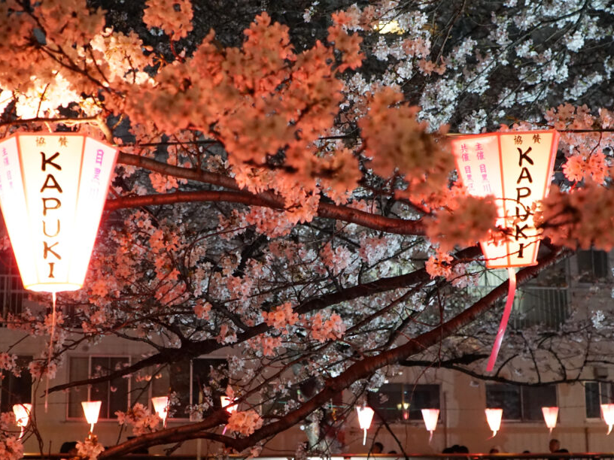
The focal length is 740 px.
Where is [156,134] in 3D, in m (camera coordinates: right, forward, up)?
(-0.89, 4.35, 0.56)

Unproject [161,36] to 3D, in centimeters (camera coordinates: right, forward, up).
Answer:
(-231, 1171, 307)

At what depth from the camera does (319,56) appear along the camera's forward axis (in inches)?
141

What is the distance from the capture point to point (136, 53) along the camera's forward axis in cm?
440

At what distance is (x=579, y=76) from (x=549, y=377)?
9.66 meters

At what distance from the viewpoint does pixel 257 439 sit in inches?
184

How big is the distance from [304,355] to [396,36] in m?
6.35

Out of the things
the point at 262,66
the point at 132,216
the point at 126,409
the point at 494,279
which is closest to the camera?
the point at 262,66

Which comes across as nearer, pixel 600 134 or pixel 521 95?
pixel 600 134

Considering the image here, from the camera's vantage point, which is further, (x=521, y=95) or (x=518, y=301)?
(x=518, y=301)

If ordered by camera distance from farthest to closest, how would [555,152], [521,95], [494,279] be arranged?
[494,279], [521,95], [555,152]

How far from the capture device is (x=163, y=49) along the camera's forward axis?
11408 millimetres

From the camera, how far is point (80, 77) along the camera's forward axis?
12.4ft

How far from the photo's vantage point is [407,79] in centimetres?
920

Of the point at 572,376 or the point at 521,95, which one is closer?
the point at 521,95

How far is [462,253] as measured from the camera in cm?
577

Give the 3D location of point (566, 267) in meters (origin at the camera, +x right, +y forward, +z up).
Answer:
(6.86, 19.78, -0.99)

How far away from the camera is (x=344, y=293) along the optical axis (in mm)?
6528

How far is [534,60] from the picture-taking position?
11035mm

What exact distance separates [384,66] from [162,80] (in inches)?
363

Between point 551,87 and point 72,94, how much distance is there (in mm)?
10173

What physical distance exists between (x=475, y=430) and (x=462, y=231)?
17.1 metres

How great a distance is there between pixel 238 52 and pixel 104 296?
4425mm
